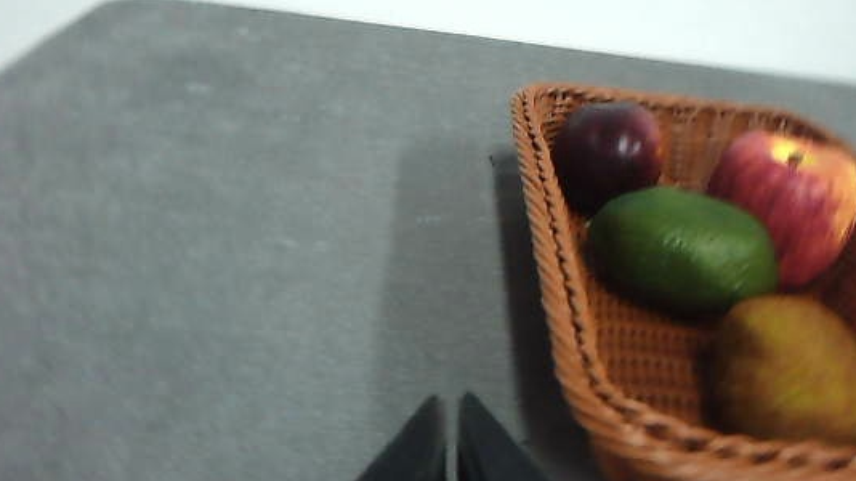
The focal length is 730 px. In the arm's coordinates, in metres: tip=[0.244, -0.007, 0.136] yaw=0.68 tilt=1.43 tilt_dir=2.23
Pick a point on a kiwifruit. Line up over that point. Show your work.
Kiwifruit: pixel (795, 367)
Going straight down, the gripper lands: below the image
Gap right in the image: about 0.128 m
Gap up in the image: about 0.110 m
Image right, in the arm's axes = (cos(yaw), sin(yaw)) = (cos(0.68), sin(0.68)) = (0.778, 0.629)
Image up, in the arm's axes = (-sin(yaw), cos(yaw)) = (-0.629, 0.778)
Move = gap right * image right + gap up * image up = 0.128 * (0.778, 0.629) + 0.110 * (-0.629, 0.778) = (0.030, 0.166) m
Target = tip + move = (0.244, -0.007) + (0.030, 0.166) = (0.274, 0.159) m
Length of the move = sqrt(0.030^2 + 0.166^2) = 0.169 m
Lined up already (within 0.02 m)? 0.169 >= 0.02, so no
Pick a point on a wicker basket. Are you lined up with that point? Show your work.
Wicker basket: pixel (696, 457)
Going straight down, the gripper lands: below the image
Gap right in the image: about 0.074 m
Gap up in the image: about 0.056 m
Image right, in the arm's axes = (cos(yaw), sin(yaw)) = (cos(0.68), sin(0.68)) = (0.778, 0.629)
Image up, in the arm's axes = (-sin(yaw), cos(yaw)) = (-0.629, 0.778)
Move = gap right * image right + gap up * image up = 0.074 * (0.778, 0.629) + 0.056 * (-0.629, 0.778) = (0.022, 0.090) m
Target = tip + move = (0.244, -0.007) + (0.022, 0.090) = (0.266, 0.083) m
Length of the move = sqrt(0.022^2 + 0.090^2) = 0.093 m
Lined up (within 0.02 m)? 0.093 >= 0.02, so no
